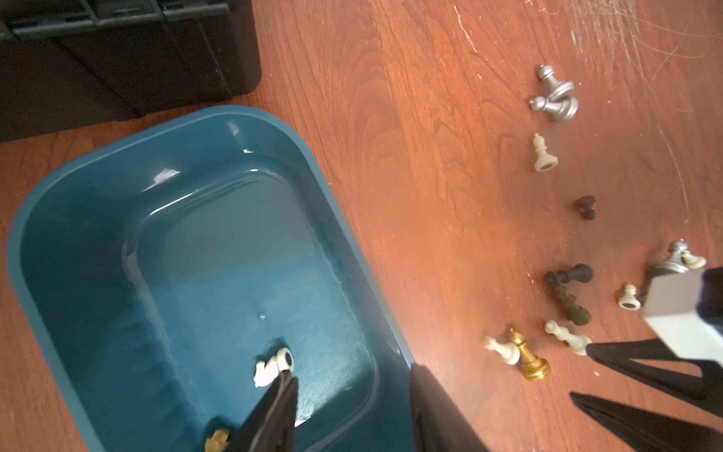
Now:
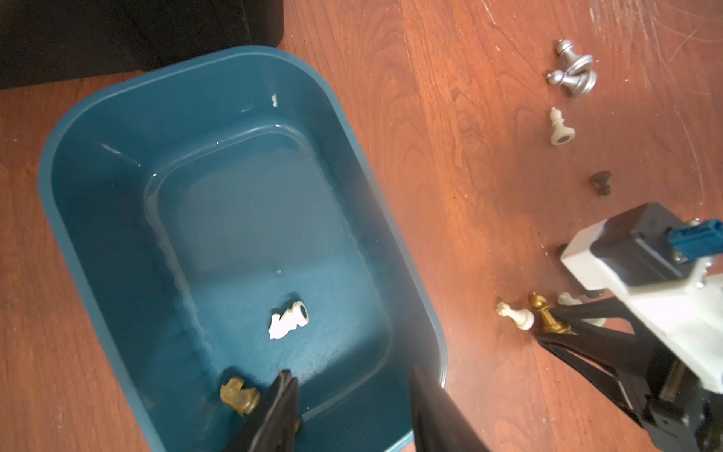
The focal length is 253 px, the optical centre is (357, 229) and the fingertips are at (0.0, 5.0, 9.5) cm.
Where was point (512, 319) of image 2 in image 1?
[499, 353]
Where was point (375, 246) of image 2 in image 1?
[356, 286]
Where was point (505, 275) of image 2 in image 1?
[492, 306]
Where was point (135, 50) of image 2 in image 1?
[108, 104]
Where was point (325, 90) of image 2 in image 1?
[295, 140]
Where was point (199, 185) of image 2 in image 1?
[179, 236]
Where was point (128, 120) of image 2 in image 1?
[98, 186]
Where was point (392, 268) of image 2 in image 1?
[371, 308]
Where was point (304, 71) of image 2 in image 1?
[273, 125]
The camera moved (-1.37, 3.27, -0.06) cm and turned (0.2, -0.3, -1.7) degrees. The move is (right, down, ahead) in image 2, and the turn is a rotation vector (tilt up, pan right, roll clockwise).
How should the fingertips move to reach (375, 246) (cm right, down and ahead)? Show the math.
Same point in image 1: (356, 286)
Lens distortion: small
Without the rotation = (356, 286) rotated by (-0.2, 0.3, 1.7) degrees = (356, 287)
Disparity in y = 287 − 246 = 41 px
Pixels from centre = 287 − 229 = 58 px
Depth = (focal length × move down − pixels from centre × move ahead) ÷ disparity = (253 × 3.27 − 58 × (-0.06)) ÷ 41 = (827.31 − (-3.48)) ÷ 41 = 830.79 ÷ 41 = 20.3 cm
Right of the camera ≈ 1.4 cm
Down from the camera ≈ 1.2 cm
Offset = (right, down, depth) − fingertips = (1.4, 1.2, 20.3) − (0.0, 5.0, 9.5) = (1.4, -3.8, 10.8) cm
Is that point where the fingertips would close? no
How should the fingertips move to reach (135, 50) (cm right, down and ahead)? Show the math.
Same point in image 1: (108, 104)
Lens distortion: small
Without the rotation = (108, 104) rotated by (-0.2, 0.3, 1.7) degrees = (115, 98)
Disparity in y = 98 − 50 = 48 px
Pixels from centre = 98 − 229 = -131 px
Depth = (focal length × move down − pixels from centre × move ahead) ÷ disparity = (253 × 3.27 − (-131) × (-0.06)) ÷ 48 = (827.31 − 7.86) ÷ 48 = 819.45 ÷ 48 = 17.1 cm
Right of the camera ≈ -15.0 cm
Down from the camera ≈ -11.4 cm
Offset = (right, down, depth) − fingertips = (-15.0, -11.4, 17.1) − (0.0, 5.0, 9.5) = (-15.0, -16.4, 7.6) cm
Is that point where the fingertips would close? no
